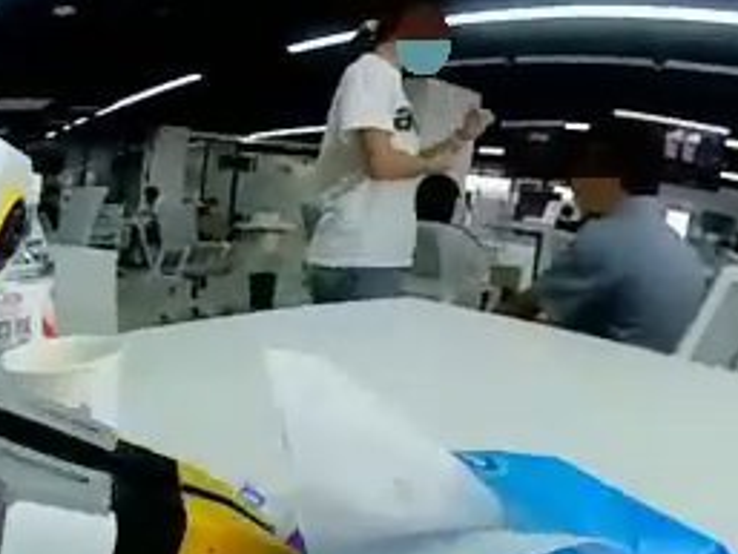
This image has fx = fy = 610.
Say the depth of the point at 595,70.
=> 5.28 m
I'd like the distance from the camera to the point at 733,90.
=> 4.66 m
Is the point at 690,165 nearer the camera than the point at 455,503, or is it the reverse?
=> the point at 455,503
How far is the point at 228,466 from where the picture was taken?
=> 0.36 m
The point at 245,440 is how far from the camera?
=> 0.40 m
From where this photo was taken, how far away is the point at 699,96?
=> 4.89 m
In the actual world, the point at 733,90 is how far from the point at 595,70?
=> 1.28 m
